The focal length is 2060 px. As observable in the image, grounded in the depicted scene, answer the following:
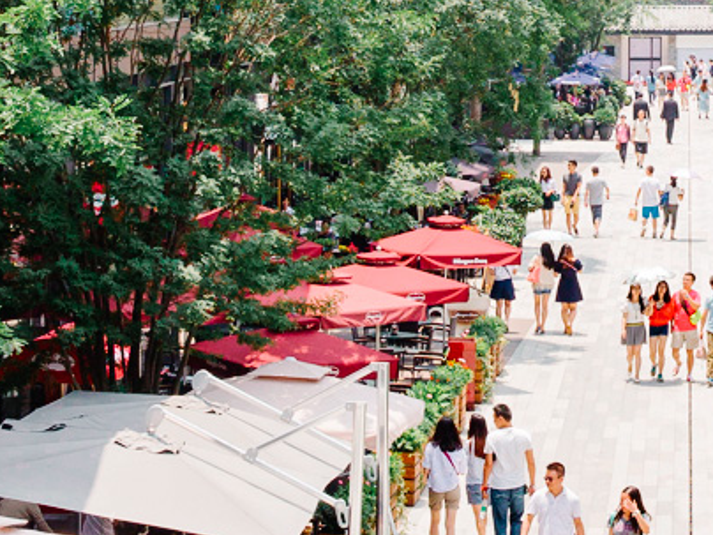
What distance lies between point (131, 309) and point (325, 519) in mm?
2829

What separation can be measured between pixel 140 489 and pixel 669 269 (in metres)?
25.3

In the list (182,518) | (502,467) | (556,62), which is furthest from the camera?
(556,62)

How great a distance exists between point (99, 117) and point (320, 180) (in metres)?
5.43

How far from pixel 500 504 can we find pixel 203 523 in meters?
5.47

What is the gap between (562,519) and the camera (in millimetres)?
16355

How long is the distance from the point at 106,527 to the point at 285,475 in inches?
118

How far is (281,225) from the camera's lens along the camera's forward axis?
17.6m

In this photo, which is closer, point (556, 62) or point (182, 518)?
point (182, 518)

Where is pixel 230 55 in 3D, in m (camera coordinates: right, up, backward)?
(-1.05, 1.77, -17.28)

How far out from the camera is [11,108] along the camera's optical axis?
10.7 metres

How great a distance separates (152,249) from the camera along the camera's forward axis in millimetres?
16547

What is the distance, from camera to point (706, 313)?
27.8 m

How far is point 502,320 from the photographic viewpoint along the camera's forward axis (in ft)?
95.8

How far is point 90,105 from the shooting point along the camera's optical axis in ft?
50.5

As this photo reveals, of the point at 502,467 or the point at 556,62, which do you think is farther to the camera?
the point at 556,62

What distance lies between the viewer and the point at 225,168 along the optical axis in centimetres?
1698

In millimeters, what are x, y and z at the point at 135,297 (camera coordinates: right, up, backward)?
(-1794, -236, -17144)

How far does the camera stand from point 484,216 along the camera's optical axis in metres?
35.1

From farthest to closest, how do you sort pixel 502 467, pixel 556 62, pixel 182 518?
pixel 556 62 → pixel 502 467 → pixel 182 518

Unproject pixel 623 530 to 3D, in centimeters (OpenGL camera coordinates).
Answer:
(208, -204, -1603)

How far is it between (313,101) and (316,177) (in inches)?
30.0
